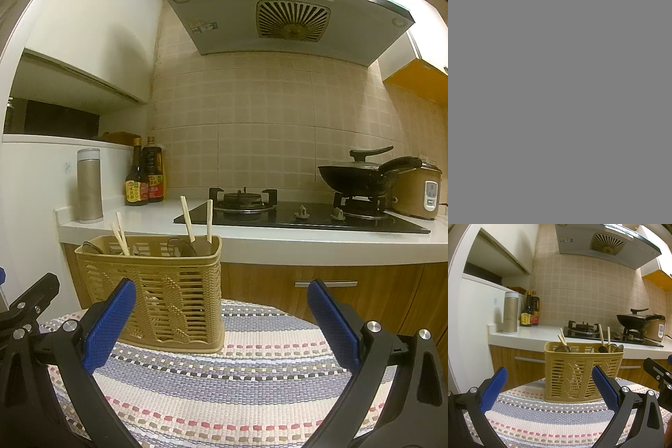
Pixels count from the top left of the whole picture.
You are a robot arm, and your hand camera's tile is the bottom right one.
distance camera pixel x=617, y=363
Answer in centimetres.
21.7

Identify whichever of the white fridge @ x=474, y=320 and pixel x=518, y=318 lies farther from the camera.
pixel x=518, y=318

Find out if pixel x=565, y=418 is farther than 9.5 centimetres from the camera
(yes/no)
Yes.

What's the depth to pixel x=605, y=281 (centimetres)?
86.8

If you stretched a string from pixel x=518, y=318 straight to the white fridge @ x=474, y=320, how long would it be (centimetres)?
42.9

